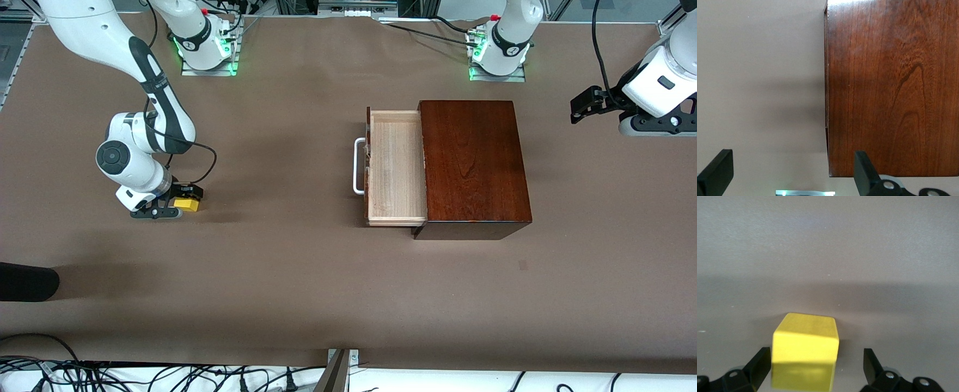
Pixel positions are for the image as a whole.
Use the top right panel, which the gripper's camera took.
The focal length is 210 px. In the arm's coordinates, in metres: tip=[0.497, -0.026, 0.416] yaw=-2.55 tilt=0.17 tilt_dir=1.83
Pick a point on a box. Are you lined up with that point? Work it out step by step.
Box: pixel (895, 82)
Spot straight below the gripper: (811, 62)
Offset right in the image: about 0.156 m
Offset up in the image: about 0.001 m
Image right, in the arm's axes = (cos(yaw), sin(yaw)) = (cos(-2.55), sin(-2.55)) = (-0.830, -0.558)
Image up, in the arm's axes = (-sin(yaw), cos(yaw)) = (0.558, -0.830)
Move = offset right * image right + offset up * image up = 0.156 * (-0.830, -0.558) + 0.001 * (0.558, -0.830) = (-0.129, -0.088) m
New position = tip + move = (0.497, -0.026) + (-0.129, -0.088) = (0.368, -0.114) m
Length of the move = sqrt((-0.129)^2 + (-0.088)^2) = 0.156 m
Lined up (within 0.02 m)? 0.156 >= 0.02, so no
